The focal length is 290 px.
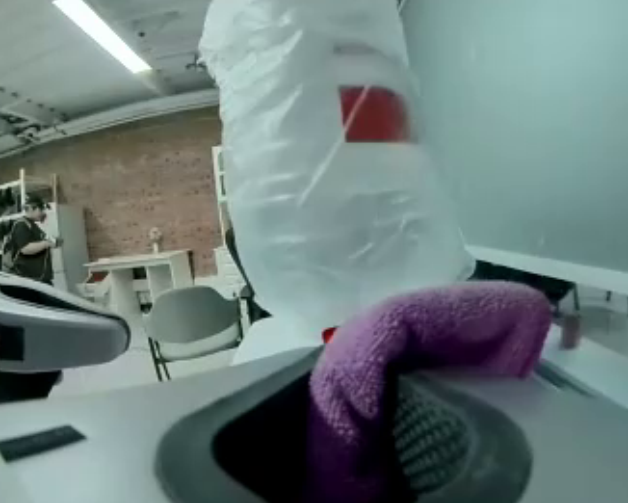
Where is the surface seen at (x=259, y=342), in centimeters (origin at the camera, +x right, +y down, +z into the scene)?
(-7.9, 12.9, 42.1)

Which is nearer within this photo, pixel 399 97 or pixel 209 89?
pixel 399 97

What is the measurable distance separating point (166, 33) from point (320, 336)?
307.8 centimetres

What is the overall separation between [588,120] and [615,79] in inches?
4.04

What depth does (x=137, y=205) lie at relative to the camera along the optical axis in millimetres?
3396

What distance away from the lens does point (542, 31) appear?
41.4cm

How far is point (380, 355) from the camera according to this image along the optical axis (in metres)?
0.08

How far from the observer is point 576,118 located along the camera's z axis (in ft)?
1.36

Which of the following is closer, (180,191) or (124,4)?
(124,4)

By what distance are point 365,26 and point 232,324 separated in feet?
4.70

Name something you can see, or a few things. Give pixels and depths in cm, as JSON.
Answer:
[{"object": "purple cloth", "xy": [386, 361], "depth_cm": 7.9}]

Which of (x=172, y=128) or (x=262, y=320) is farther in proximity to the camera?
(x=172, y=128)

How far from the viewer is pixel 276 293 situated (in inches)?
11.78

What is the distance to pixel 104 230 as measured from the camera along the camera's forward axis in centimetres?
344.2

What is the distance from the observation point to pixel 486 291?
87 mm

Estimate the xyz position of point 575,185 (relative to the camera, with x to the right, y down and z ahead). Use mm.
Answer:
(562, -122, 472)

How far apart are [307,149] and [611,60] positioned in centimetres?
58.1

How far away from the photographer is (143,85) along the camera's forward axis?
9.260 ft
